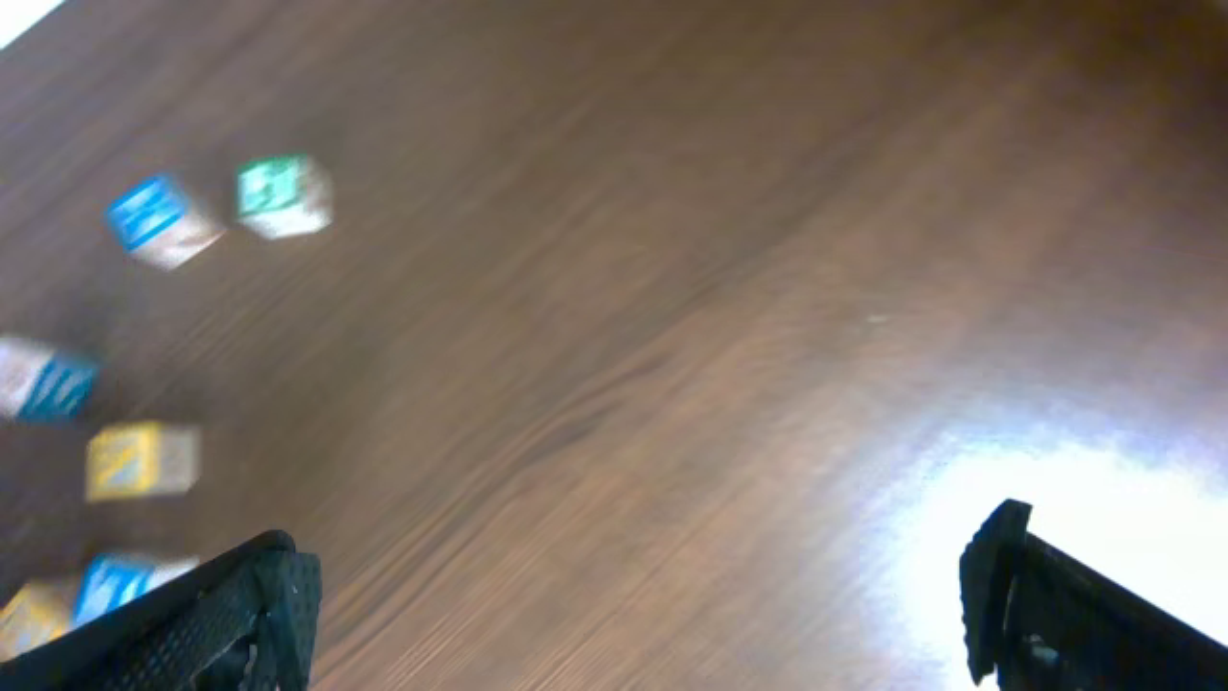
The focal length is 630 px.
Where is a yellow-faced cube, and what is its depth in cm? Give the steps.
Location: (142, 457)
Endpoints: (142, 423), (142, 496)
Span in pixels = 496 - 423 = 73 px
Real span: about 3.5 cm
Depth = focal length * real span / span in pixels = 630 * 3.5 / 73 = 30.2 cm
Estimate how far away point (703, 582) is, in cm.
30.9
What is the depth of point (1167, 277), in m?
0.329
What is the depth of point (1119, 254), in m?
0.333
